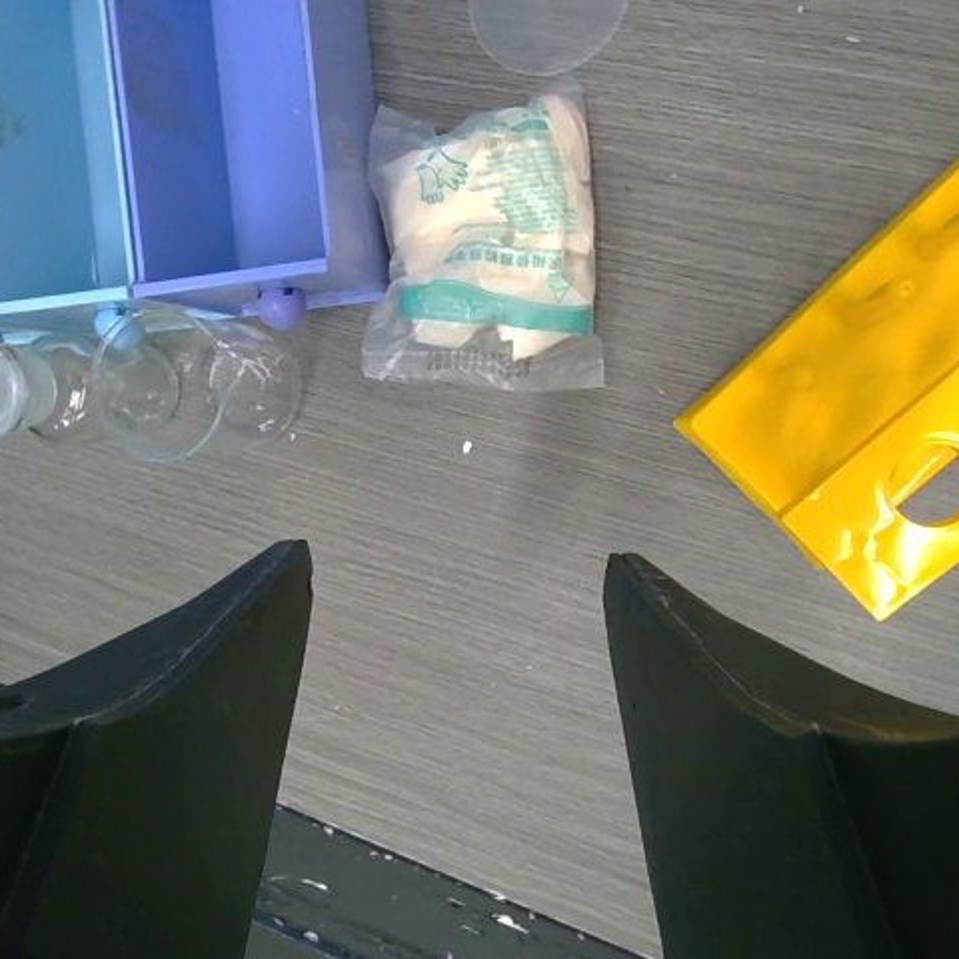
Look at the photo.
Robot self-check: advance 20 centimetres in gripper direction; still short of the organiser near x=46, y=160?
Yes

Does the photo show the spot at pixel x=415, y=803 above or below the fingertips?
Below

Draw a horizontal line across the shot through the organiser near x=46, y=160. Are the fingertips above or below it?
Below

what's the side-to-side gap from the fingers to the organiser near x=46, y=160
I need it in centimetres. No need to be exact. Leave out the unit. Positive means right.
-18

